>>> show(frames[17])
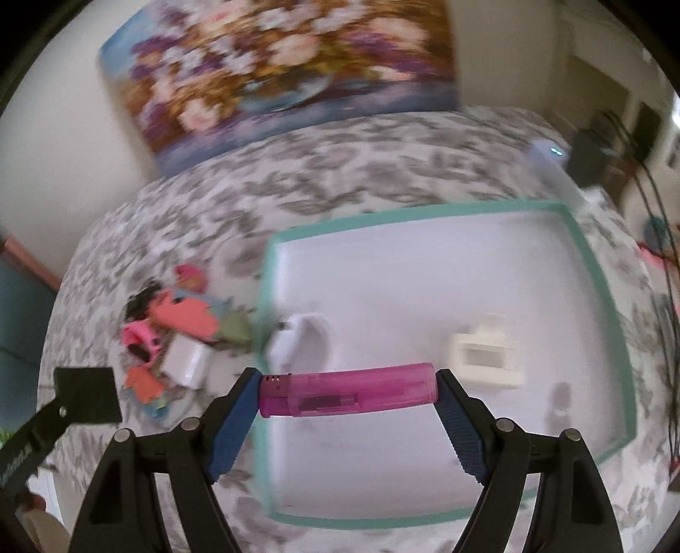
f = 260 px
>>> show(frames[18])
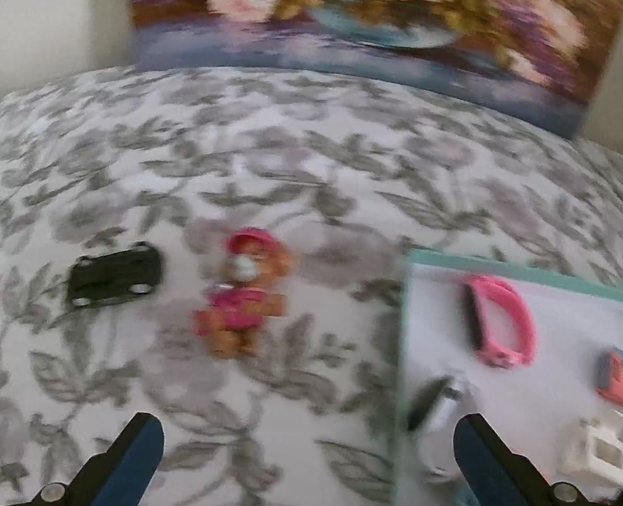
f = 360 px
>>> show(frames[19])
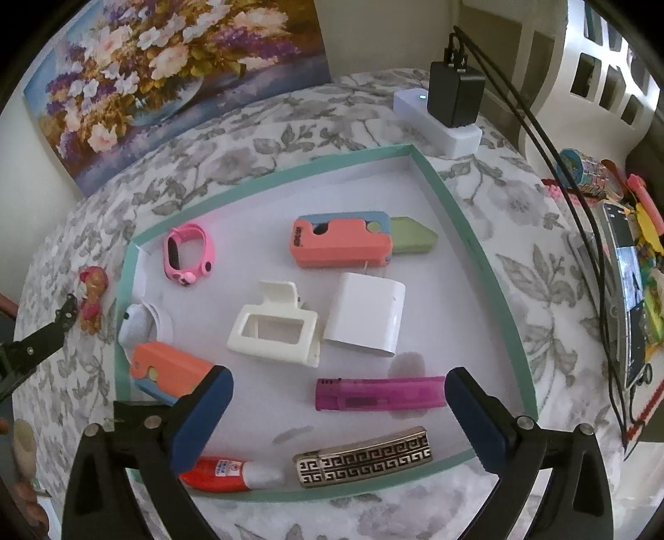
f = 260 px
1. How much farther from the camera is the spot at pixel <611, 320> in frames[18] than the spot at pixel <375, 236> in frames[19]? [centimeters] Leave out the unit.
6.5
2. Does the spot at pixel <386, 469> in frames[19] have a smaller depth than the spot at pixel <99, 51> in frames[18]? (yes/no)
yes
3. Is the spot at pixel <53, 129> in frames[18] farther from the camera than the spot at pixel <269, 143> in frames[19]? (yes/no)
yes
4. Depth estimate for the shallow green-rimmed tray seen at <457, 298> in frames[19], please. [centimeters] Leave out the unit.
16.4
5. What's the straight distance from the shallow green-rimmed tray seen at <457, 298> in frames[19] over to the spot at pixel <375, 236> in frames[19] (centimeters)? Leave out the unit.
7.1
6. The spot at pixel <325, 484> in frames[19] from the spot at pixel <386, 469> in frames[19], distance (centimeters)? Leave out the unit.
3.7
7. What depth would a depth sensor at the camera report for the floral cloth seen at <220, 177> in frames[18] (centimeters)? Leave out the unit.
29.1
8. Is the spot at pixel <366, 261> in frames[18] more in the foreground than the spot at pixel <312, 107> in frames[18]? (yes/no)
yes
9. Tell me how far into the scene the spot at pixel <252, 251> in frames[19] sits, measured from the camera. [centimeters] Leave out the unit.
20.0
